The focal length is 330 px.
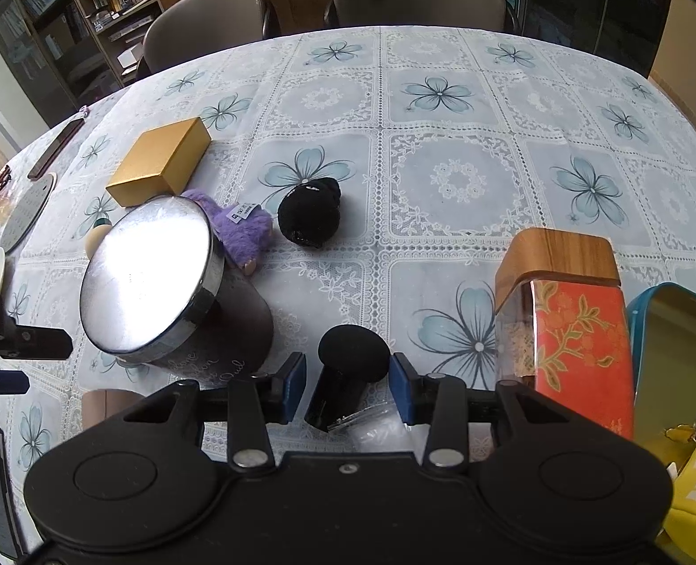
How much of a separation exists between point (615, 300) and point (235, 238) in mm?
220

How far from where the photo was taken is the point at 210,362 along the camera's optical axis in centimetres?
14.8

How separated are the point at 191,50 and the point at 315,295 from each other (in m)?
1.089

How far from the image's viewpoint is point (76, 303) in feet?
0.786

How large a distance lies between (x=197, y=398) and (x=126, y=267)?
0.081 meters

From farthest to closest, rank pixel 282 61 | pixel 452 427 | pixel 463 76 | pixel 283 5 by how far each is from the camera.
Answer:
pixel 283 5 > pixel 282 61 > pixel 463 76 > pixel 452 427

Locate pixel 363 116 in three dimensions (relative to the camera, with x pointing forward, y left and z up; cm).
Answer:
(29.0, -1.5, 15.8)

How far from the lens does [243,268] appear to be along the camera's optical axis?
0.211 metres

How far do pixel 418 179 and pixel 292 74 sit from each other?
0.247m

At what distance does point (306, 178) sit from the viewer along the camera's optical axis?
0.261 metres

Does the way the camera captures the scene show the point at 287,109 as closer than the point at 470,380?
No

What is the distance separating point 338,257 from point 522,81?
32.2cm

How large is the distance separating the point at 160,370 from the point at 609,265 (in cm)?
27.8

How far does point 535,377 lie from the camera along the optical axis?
0.373 feet

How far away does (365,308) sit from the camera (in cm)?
20.2

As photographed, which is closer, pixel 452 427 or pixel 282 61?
pixel 452 427

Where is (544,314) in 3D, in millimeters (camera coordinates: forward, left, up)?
(123, -83, -14)

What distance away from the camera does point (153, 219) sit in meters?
0.135

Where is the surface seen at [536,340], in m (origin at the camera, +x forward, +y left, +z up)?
(0.120, -0.077, -0.024)

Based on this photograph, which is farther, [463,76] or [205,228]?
[463,76]

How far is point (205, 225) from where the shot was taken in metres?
0.128

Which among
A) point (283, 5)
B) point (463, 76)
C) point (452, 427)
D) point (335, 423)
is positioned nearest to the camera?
point (452, 427)

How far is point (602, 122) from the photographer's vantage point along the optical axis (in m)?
0.265
